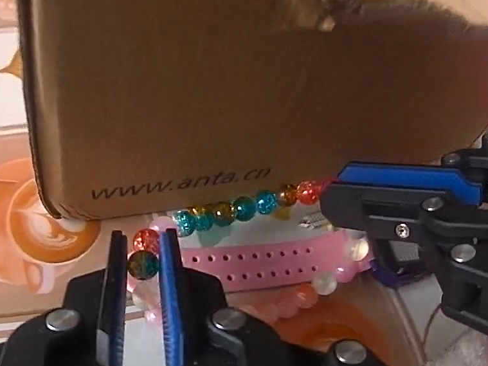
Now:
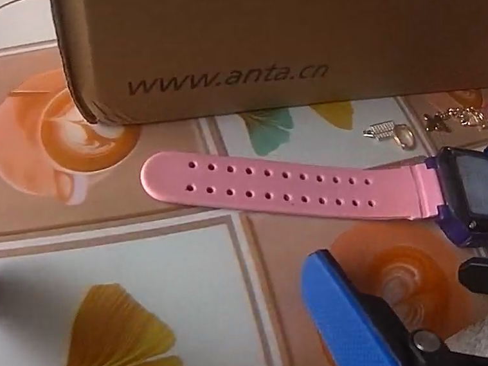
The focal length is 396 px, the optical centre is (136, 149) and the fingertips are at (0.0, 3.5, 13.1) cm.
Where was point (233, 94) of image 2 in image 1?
[184, 195]
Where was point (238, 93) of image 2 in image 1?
[188, 194]
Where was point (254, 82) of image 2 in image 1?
[203, 185]
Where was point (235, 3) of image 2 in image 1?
[192, 127]
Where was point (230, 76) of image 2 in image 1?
[182, 183]
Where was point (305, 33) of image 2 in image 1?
[252, 145]
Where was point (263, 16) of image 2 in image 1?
[216, 135]
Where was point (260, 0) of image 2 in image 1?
[214, 124]
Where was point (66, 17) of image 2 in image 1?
[42, 143]
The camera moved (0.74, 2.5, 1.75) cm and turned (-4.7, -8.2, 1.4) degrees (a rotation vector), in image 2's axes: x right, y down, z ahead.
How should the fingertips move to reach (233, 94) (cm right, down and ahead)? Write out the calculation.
Same point in image 1: (184, 195)
Lens distortion: small
Corrected for the turn = (184, 195) rotated by (4.7, 8.2, -1.4) degrees = (243, 161)
Shift in y = 161 − 94 = 67 px
Pixels from centre = 161 − 149 = 12 px
Depth = (focal length × move down − pixels from centre × move ahead) / shift = (396 × 2.5 − 12 × 1.75) / 67 = (990 − 21) / 67 = 969 / 67 = 14.5 cm
Right of the camera = (x − centre x) × depth / focal length = (233 − 136) × 14.5 / 396 = 3.6 cm
Down from the camera = (y − centre y) × depth / focal length = (94 − 149) × 14.5 / 396 = -2.0 cm
Offset = (right, down, depth) − fingertips = (3.6, -2.0, 14.5) − (0.0, 3.5, 13.1) = (3.6, -5.5, 1.4) cm
Between the fingers? no
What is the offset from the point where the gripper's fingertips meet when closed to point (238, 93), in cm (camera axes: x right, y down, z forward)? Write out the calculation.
Same point in image 1: (188, 194)
Lens distortion: small
Corrected for the turn = (188, 194) rotated by (4.7, 8.2, -1.4) degrees = (247, 160)
Shift in y = 160 − 93 = 67 px
Pixels from centre = 160 − 149 = 11 px
Depth = (focal length × move down − pixels from centre × move ahead) / shift = (396 × 2.5 − 11 × 1.75) / 67 = (990 − 19.25) / 67 = 970.75 / 67 = 14.5 cm
Right of the camera = (x − centre x) × depth / focal length = (238 − 136) × 14.5 / 396 = 3.7 cm
Down from the camera = (y − centre y) × depth / focal length = (93 − 149) × 14.5 / 396 = -2.1 cm
Offset = (right, down, depth) − fingertips = (3.7, -2.1, 14.5) − (0.0, 3.5, 13.1) = (3.7, -5.6, 1.4) cm
Between the fingers? no
